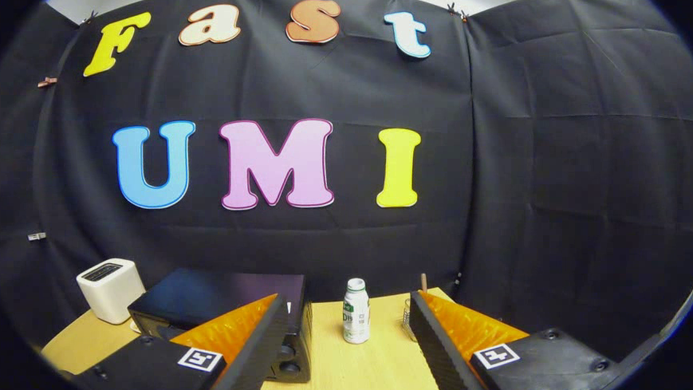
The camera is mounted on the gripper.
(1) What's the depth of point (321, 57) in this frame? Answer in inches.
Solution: 31.7in
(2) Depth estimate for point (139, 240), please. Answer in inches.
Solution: 27.0in
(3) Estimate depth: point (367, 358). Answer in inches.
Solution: 17.9in
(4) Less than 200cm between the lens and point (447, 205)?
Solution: yes
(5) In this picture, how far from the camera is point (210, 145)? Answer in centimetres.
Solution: 73.5cm
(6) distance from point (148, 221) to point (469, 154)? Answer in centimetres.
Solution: 124.7cm
